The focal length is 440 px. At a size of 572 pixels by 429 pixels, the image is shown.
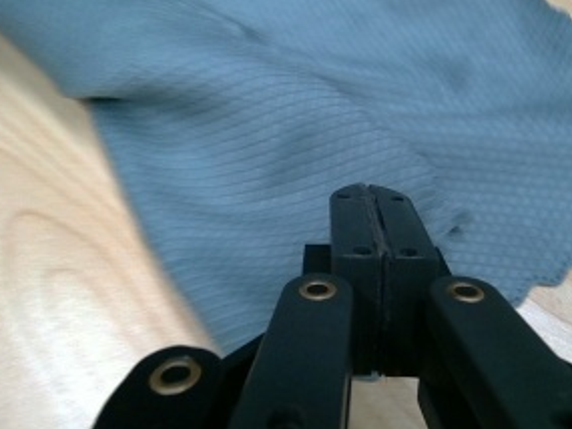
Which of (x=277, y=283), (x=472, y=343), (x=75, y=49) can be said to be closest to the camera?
(x=472, y=343)

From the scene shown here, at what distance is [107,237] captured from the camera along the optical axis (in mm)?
123

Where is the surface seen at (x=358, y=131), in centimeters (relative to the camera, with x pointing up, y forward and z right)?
(2.1, 10.7, 1.8)

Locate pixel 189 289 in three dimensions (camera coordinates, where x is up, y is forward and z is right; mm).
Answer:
(-17, 101, -21)

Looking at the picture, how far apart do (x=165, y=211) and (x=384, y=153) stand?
2.15 inches

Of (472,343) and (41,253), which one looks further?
(41,253)

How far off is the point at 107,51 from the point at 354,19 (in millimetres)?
84

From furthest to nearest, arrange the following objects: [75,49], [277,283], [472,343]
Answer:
[75,49] → [277,283] → [472,343]

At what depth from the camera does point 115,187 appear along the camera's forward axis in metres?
0.124

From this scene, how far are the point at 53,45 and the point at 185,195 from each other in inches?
2.30

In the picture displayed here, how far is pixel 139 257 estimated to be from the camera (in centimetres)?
11.9

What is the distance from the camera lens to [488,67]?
140mm

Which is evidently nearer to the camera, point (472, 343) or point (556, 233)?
point (472, 343)

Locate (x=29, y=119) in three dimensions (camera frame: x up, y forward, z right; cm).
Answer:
(3.0, 14.2, -7.9)

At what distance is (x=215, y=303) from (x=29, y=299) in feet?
0.177

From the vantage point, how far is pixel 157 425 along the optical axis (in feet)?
0.173

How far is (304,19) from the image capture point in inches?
6.11

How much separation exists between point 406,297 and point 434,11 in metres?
0.123

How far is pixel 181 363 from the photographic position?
0.205ft

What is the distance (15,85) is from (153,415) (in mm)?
136

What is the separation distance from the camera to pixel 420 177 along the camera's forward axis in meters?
0.105

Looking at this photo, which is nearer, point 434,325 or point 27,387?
point 434,325

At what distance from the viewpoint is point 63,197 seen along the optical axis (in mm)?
129
